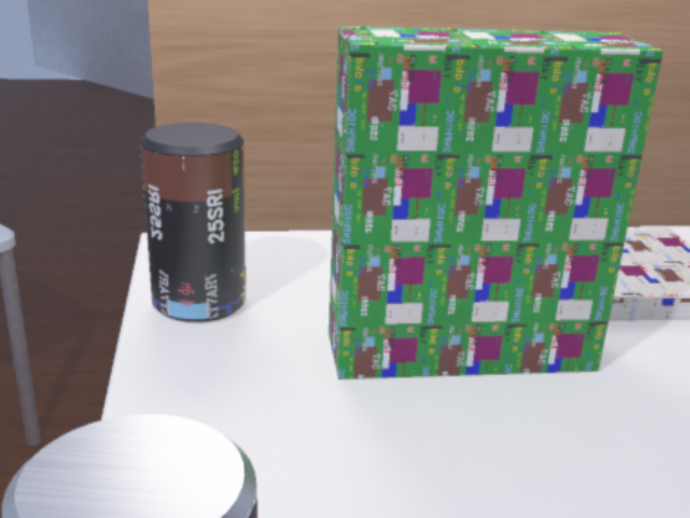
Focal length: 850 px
<question>Can you measure the box at pixel [481, 197] to the spot at [193, 189]? No need to be exact. Tell me briefly.</question>
<answer>Roughly 18 centimetres.</answer>
<question>Can you measure the spot at [410, 135] to the can at pixel [195, 220]? No need to be exact. Tell me briefly.</question>
<answer>Roughly 16 centimetres.</answer>
<question>Can you measure the spot at [559, 201] to the spot at [121, 492]? No need to be exact. Tell me briefly.</question>
<answer>Roughly 32 centimetres.</answer>
<question>Can you measure the spot at [553, 102] to the spot at [363, 402]? No need to be exact. Tell me briefly.</question>
<answer>Roughly 20 centimetres.</answer>
<question>Which of the two, the spot at [410, 135] or the can at pixel [195, 220], is further from the camera? Tell me briefly.</question>
<answer>Probably the can at pixel [195, 220].</answer>
